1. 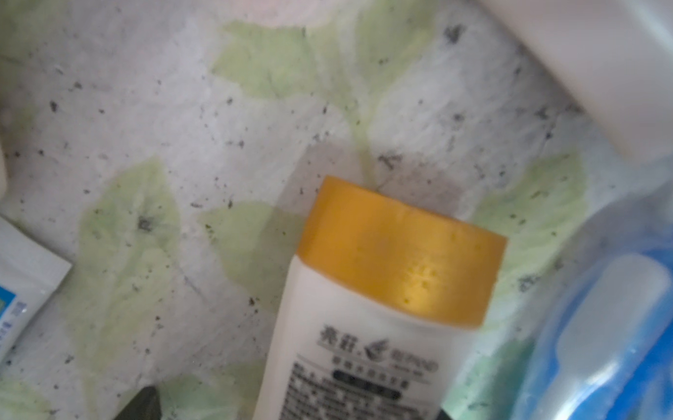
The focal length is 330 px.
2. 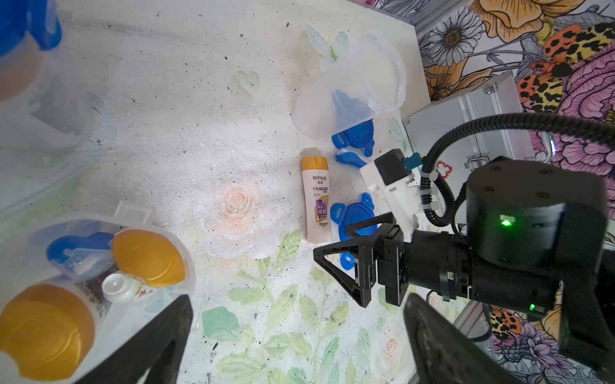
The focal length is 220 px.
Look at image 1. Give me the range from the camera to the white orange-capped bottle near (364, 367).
62 mm or so.
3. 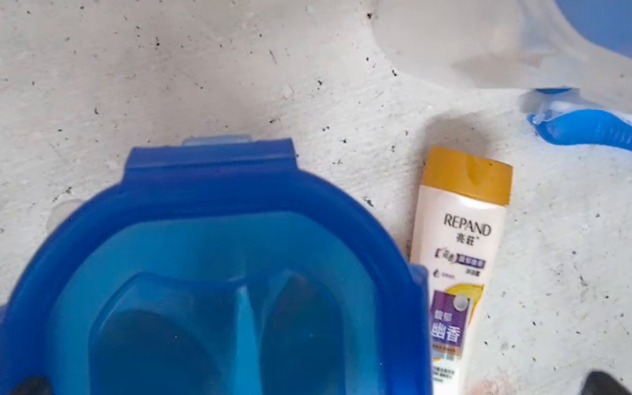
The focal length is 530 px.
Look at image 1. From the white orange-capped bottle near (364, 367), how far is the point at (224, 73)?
Estimated: 67 mm.
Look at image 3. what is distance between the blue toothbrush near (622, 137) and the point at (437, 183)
About 111 mm apart.
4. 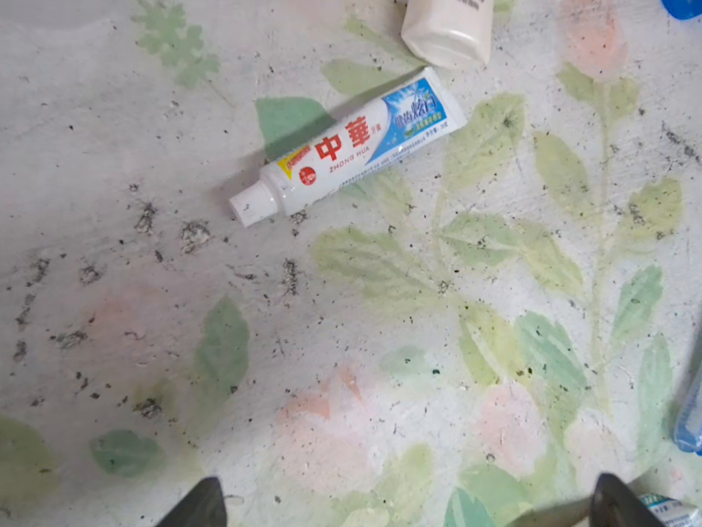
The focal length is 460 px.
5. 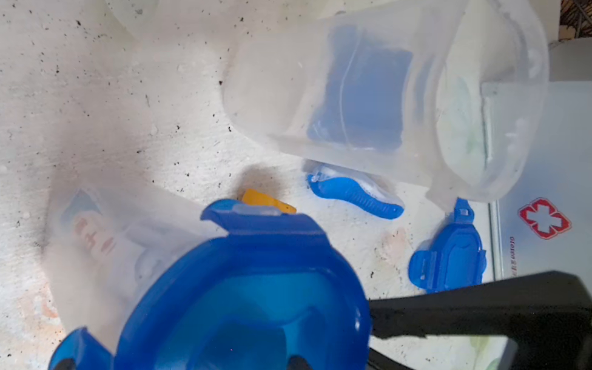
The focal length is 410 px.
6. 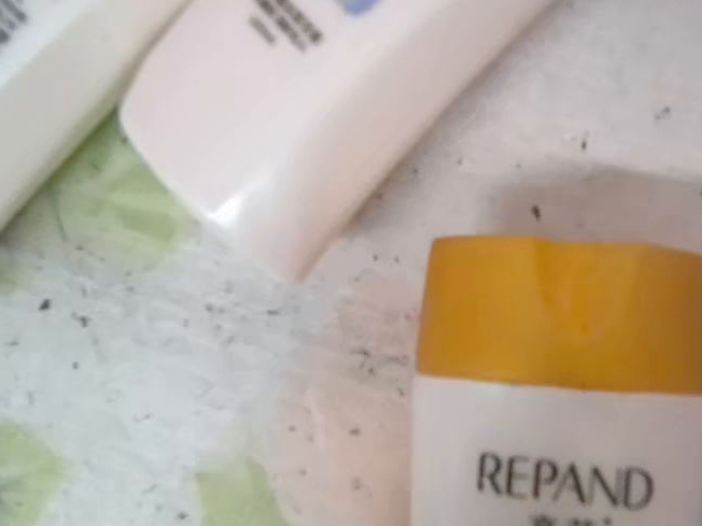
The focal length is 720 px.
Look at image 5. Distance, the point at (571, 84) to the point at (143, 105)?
~361 mm
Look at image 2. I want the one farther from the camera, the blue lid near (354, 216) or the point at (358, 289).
Probably the blue lid near (354, 216).
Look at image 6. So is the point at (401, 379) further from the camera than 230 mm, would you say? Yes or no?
no
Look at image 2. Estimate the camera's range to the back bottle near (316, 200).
I'd estimate 304 mm.
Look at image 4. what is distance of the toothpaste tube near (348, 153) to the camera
The toothpaste tube near (348, 153) sits about 171 mm away.
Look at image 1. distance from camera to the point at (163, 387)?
Maybe 88 mm.
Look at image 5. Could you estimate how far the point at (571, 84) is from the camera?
Somewhere near 408 mm.
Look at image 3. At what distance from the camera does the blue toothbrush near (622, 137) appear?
277 mm from the camera.
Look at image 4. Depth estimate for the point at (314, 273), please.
Approximately 180 mm.
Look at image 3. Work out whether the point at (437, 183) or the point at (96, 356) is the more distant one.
The point at (437, 183), by depth.
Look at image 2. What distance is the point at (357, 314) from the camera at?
Estimated at 353 mm.
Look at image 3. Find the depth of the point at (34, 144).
Somewhere near 232 mm.
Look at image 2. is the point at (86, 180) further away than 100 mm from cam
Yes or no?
yes
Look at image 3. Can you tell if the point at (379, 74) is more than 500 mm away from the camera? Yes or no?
no
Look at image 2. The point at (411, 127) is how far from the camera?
That's 487 mm.
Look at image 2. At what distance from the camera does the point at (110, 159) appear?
208 mm from the camera.
